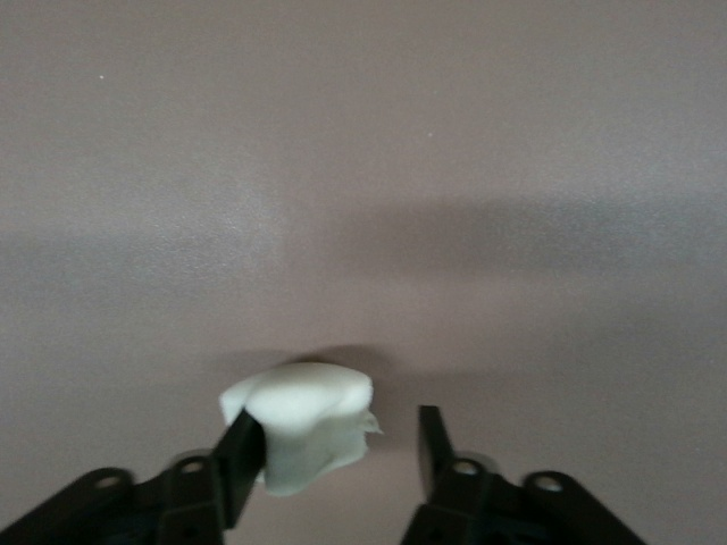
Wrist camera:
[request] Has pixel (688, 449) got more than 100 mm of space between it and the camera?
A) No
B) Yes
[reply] B) Yes
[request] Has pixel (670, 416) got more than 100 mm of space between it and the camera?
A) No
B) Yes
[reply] B) Yes
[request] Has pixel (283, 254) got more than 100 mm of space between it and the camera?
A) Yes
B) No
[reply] A) Yes
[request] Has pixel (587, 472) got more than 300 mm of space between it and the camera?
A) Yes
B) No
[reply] B) No
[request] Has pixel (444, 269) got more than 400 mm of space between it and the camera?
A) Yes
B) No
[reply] B) No
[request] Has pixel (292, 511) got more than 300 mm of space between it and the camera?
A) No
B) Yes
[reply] A) No
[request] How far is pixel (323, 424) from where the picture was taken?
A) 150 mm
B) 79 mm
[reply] A) 150 mm
